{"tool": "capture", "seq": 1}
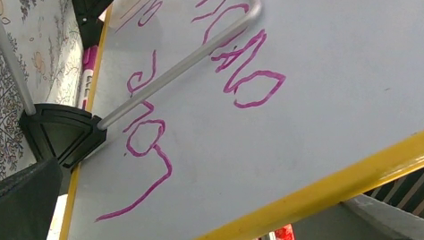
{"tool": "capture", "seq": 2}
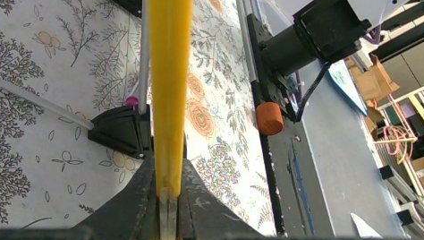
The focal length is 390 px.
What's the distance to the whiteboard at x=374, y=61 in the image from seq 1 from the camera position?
about 12.5 cm
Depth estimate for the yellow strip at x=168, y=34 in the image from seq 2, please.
about 5.8 cm
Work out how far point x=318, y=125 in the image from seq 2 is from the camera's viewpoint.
about 67.2 cm
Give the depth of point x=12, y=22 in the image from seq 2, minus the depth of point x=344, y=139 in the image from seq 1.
11.4 cm
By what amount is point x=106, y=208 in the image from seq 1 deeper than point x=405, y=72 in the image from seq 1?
about 5.3 cm
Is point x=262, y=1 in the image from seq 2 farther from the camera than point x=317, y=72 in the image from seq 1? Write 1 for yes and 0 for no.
1
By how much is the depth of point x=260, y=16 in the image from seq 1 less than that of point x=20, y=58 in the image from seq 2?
4.6 cm
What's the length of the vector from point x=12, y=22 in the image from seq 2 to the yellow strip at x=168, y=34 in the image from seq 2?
about 21.5 cm
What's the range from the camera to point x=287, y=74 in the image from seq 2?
about 59.1 cm
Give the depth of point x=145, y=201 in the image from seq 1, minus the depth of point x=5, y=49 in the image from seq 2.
-6.0 cm
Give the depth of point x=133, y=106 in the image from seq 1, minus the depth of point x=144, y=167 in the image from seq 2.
7.1 cm
